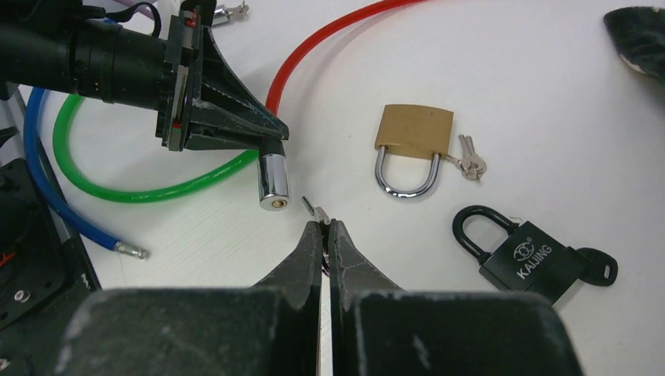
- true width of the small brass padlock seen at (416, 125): 2.4 inches
